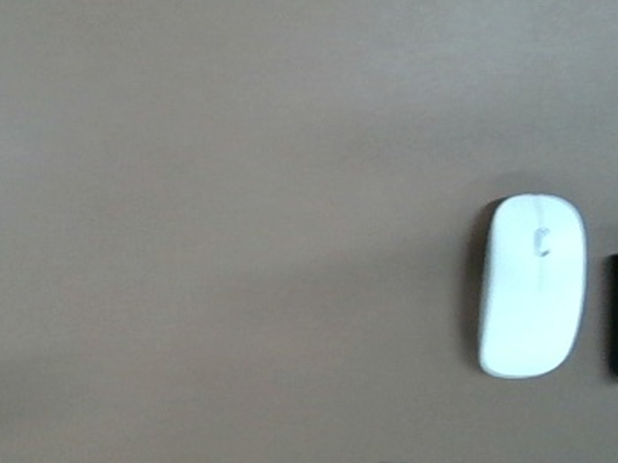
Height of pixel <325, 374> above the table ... 0.000m
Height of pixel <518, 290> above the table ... 0.023m
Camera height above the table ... 0.398m
